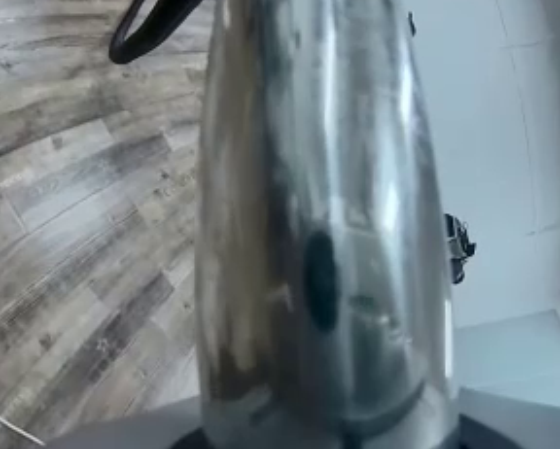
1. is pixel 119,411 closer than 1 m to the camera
yes
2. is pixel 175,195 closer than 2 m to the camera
yes
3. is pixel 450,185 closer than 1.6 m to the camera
no
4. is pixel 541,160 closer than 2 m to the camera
no
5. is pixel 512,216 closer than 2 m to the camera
no
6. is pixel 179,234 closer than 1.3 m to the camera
yes
